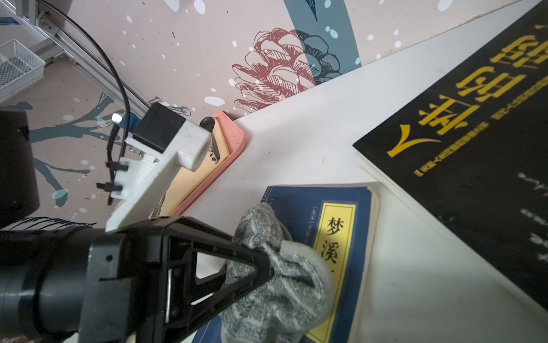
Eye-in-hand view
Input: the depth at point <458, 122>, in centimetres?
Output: Approximately 13.5 cm.
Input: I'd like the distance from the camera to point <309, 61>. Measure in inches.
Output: Approximately 12.7 in.
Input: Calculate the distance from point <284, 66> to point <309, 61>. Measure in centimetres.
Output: My estimate is 4.6 cm.
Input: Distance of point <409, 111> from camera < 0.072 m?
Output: No.
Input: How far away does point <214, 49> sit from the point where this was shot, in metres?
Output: That's 0.363 m.
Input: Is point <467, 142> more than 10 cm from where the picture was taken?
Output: Yes.
